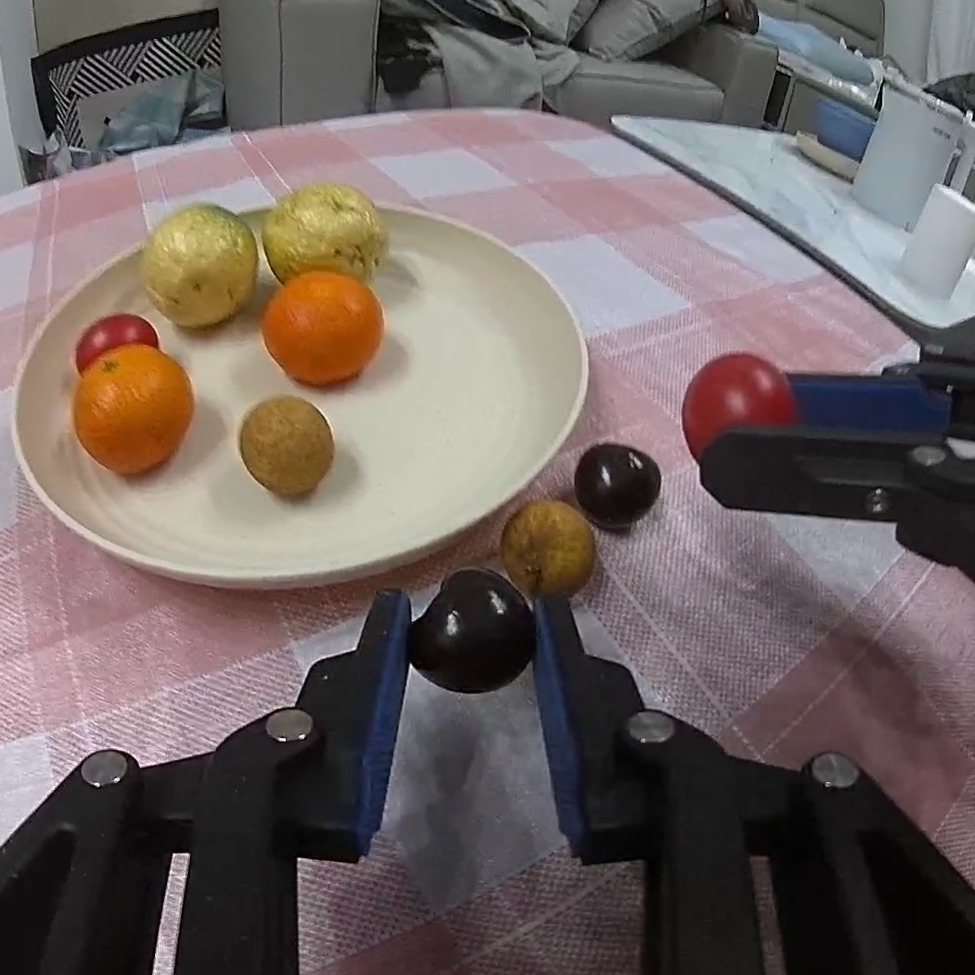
<question>Distance of the small brown fruit at column 288, row 446 from the lens? Give it in cm.</question>
<answer>18.5 cm</answer>
<question>Distance of the brownish round fruit at column 547, row 548 from the lens? Give it in cm.</question>
<answer>17.5 cm</answer>
<question>gripper aperture needed for the small brown fruit at column 288, row 446? Give it in cm.</question>
<answer>3.3 cm</answer>
<question>In terms of depth, which comes first from the camera: the dark plum at column 473, row 645 or the small red tomato at column 115, row 339?</question>
<answer>The dark plum</answer>
